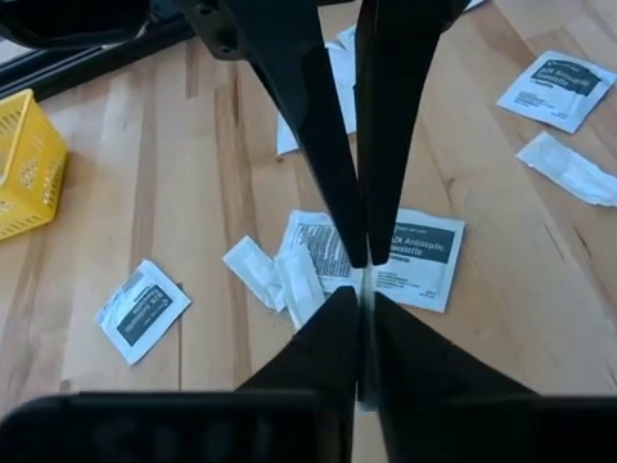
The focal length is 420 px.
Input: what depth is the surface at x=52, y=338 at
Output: Maybe 28.3 centimeters.
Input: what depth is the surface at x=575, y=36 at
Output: Maybe 26.9 centimeters.
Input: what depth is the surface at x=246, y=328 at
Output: Maybe 24.1 centimeters.
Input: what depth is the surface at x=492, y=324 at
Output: Maybe 19.8 centimeters.
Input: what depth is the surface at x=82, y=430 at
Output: Maybe 3.6 centimeters.
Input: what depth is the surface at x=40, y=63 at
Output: Maybe 47.1 centimeters.
